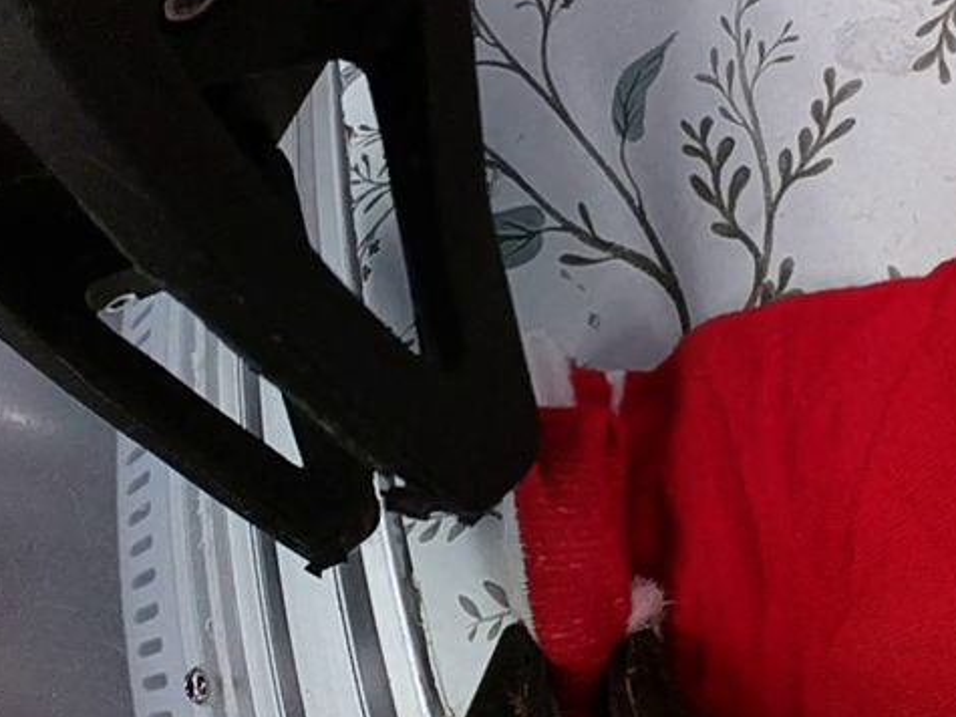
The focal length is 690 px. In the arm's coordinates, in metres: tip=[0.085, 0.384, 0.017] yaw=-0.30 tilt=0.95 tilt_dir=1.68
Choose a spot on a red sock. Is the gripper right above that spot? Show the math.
Red sock: pixel (910, 504)
Where the gripper would land: (579, 650)
Gap right in the image ≈ 0.049 m
Gap up in the image ≈ 0.017 m
Image right, in the arm's axes = (cos(yaw), sin(yaw)) = (cos(-0.30), sin(-0.30)) = (0.955, -0.296)
Image up, in the arm's axes = (-sin(yaw), cos(yaw)) = (0.296, 0.955)
Move = gap right × image right + gap up × image up = 0.049 × (0.955, -0.296) + 0.017 × (0.296, 0.955) = (0.052, 0.002) m
Goal = tip + move = (0.085, 0.384) + (0.052, 0.002) = (0.137, 0.386) m
Distance to move = √(0.052² + 0.002²) = 0.052 m
Lined up (within 0.02 m)? 0.052 ≥ 0.02, so no
